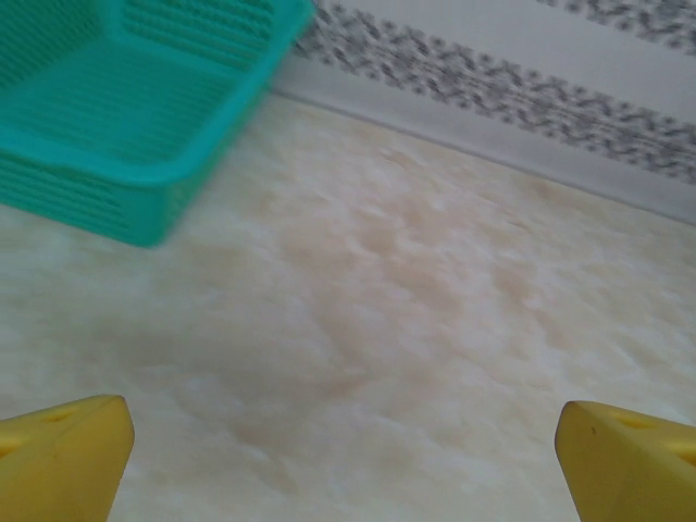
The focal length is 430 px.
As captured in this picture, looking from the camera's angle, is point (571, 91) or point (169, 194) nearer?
point (169, 194)

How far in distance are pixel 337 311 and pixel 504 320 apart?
14.9 cm

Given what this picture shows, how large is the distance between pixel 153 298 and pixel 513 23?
0.46 m

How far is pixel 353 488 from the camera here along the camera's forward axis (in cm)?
25.0

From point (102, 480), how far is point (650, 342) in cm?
46.1

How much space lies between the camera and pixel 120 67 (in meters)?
0.46

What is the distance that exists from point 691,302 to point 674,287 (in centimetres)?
2.1

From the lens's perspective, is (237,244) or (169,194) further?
(237,244)

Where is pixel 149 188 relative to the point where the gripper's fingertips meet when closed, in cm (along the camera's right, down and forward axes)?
(-10.8, -7.7, 14.5)

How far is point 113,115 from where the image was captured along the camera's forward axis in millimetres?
410

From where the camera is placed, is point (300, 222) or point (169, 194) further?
point (300, 222)

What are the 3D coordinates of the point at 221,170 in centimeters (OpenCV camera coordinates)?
(-11.3, -8.9, 40.4)

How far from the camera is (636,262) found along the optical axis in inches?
18.77

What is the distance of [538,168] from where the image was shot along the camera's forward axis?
1.880ft

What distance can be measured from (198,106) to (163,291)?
0.24 meters

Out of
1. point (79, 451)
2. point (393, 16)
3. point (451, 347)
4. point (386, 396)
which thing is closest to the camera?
point (79, 451)

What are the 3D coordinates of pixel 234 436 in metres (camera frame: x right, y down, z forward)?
(-0.063, 0.102, 0.253)

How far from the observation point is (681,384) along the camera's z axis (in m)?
0.37

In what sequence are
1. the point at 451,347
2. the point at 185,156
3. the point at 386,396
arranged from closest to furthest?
the point at 185,156, the point at 386,396, the point at 451,347

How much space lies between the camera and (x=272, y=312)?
31.6cm

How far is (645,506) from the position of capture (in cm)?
6.9

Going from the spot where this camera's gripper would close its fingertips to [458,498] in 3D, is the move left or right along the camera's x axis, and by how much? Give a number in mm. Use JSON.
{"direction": "right", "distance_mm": 72}

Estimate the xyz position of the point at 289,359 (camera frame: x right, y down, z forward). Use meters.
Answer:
(-0.035, 0.065, 0.295)

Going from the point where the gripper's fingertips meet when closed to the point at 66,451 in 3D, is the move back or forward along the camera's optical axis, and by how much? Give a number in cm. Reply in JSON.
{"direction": "back", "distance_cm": 1.9}

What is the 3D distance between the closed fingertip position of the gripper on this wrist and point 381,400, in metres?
0.21

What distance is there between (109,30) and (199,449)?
0.48 m

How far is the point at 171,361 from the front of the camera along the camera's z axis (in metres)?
0.27
